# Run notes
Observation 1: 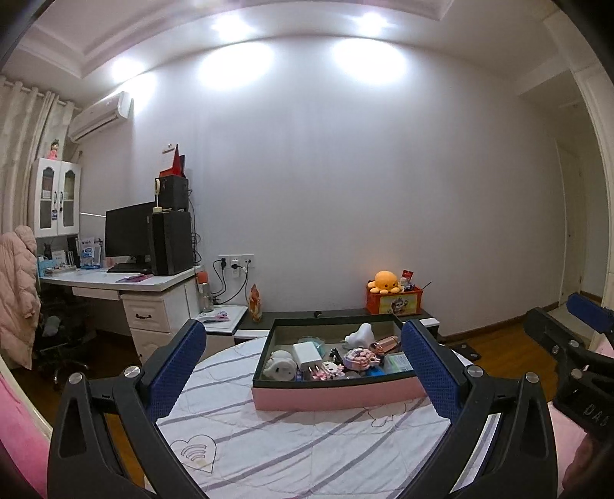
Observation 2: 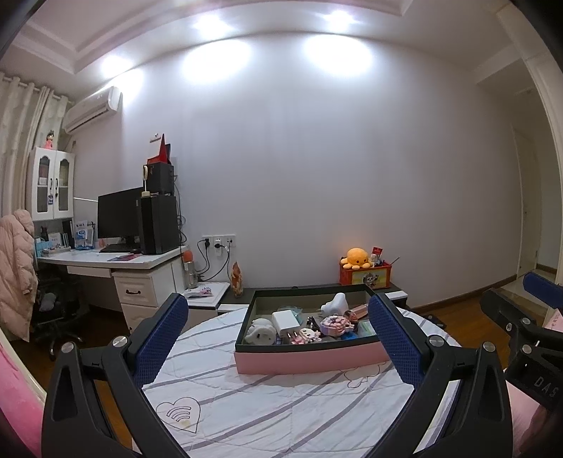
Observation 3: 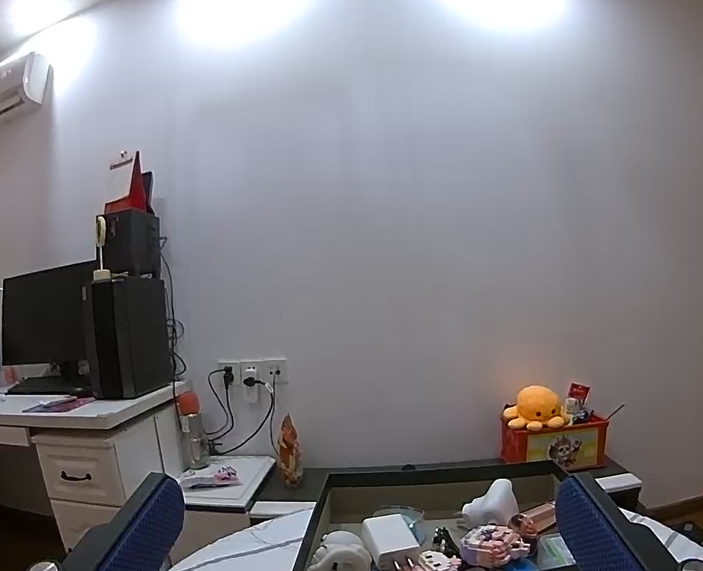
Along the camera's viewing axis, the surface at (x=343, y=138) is 5.1 feet out.
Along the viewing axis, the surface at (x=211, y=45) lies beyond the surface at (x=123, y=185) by 0.9 feet.
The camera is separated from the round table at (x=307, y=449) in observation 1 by 0.7 feet.
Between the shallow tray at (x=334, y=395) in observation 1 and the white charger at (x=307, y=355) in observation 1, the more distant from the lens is the white charger.
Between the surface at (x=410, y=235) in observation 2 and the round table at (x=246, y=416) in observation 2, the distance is 5.7 feet.
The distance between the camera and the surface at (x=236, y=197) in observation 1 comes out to 4.9 feet.
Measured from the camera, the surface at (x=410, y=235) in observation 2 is 5.0 feet away.
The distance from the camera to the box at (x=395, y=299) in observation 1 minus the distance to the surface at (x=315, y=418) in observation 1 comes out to 3.5 feet.
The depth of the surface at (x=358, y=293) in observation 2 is 1.7 feet.
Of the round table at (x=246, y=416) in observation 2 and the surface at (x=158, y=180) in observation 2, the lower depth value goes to the round table at (x=246, y=416) in observation 2.
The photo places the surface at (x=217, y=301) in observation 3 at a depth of 5.1 feet.
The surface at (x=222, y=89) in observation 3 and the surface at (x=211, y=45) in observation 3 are 0.8 feet apart.
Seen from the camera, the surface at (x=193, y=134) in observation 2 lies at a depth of 4.8 feet.
